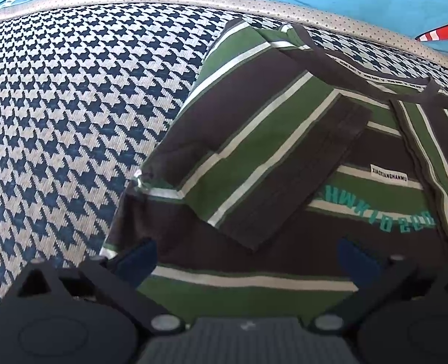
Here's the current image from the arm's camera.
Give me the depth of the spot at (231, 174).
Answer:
183 millimeters.
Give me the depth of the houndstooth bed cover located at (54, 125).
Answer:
204 millimeters.
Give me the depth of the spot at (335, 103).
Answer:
218 millimeters.
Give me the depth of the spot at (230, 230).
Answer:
164 millimeters.
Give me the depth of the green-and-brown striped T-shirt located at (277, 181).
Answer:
182 millimeters.
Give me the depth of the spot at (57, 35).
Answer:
261 millimeters.
